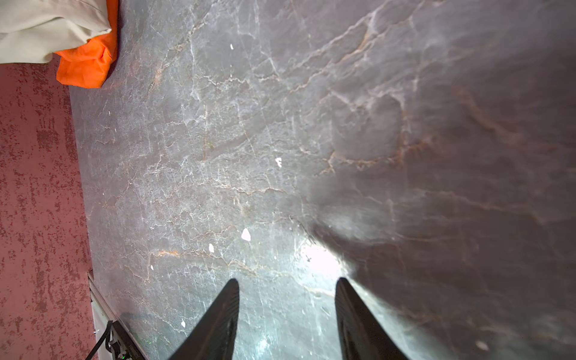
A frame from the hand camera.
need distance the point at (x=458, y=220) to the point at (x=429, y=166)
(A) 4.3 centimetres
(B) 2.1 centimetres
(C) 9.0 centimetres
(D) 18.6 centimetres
(B)
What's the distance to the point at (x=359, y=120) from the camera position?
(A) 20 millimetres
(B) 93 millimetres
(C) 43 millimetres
(B)
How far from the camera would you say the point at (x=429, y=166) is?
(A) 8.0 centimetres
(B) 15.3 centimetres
(A)
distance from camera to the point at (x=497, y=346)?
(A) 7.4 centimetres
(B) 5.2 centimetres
(A)
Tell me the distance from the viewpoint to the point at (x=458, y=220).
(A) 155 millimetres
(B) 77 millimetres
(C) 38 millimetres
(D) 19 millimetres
(B)
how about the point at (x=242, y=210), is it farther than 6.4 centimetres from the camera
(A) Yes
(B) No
(A)
